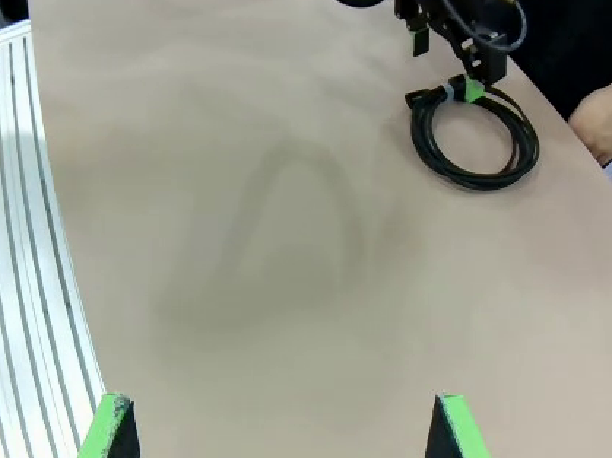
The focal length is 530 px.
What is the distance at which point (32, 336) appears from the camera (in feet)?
1.855

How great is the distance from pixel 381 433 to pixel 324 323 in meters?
0.107

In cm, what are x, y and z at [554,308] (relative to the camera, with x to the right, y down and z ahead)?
(24.4, 7.3, 47.2)

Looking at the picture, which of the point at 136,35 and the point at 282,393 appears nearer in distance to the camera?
the point at 282,393

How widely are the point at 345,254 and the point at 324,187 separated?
0.254ft

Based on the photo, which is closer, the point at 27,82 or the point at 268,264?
the point at 268,264

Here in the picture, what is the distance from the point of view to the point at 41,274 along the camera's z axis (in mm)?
608

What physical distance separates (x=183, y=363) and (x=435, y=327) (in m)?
0.223

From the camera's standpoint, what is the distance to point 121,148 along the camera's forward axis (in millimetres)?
536

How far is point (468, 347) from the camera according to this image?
445mm

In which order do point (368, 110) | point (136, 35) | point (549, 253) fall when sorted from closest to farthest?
point (549, 253) < point (368, 110) < point (136, 35)

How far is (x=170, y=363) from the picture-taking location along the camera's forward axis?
419 millimetres

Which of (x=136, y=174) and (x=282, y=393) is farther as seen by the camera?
(x=136, y=174)

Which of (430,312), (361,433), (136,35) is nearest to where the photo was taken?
(361,433)

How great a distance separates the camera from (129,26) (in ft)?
2.129

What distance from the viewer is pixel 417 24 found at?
0.510 metres

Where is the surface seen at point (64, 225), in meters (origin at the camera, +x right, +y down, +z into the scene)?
(-0.237, -0.007, 0.482)

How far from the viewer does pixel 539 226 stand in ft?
1.706

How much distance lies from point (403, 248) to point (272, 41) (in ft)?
1.063

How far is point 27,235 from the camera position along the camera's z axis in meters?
0.638

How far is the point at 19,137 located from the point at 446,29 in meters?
0.633

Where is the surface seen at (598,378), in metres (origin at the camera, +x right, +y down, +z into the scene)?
(0.283, 0.136, 0.436)

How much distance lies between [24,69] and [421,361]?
2.674ft
